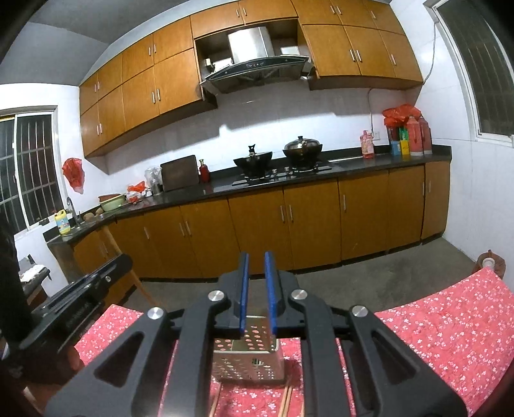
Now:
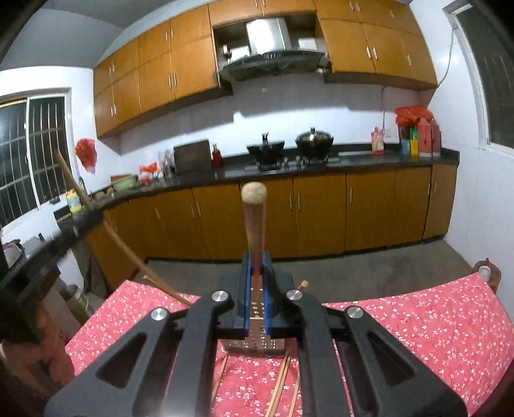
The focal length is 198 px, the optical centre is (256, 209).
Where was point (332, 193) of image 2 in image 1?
[324, 202]
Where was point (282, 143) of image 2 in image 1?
[269, 153]
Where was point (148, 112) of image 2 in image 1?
[133, 129]
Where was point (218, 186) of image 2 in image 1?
[207, 202]
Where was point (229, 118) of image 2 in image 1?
[215, 132]
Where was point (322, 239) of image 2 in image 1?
[318, 250]
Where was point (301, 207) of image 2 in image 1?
[294, 219]
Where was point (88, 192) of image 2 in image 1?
[77, 213]
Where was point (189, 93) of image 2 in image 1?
[173, 108]
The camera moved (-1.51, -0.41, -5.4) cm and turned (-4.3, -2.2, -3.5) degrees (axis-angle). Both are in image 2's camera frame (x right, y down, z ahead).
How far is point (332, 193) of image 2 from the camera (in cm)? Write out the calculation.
Match in image 1: (324, 202)
Lens distortion: small
Without the rotation = (324, 202) rotated by (4.3, 2.2, 3.5) degrees = (334, 191)
Parallax in x = 334 - 332 = 2 px, too small to triangulate
Depth by eye: about 132.7 cm
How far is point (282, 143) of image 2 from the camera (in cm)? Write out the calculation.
Match in image 1: (269, 153)
Lens distortion: small
Without the rotation = (269, 153) rotated by (4.3, 2.2, 3.5) degrees = (281, 138)
Parallax in y = 138 - 143 = -5 px, too small to triangulate
Depth by eye: about 149.1 cm
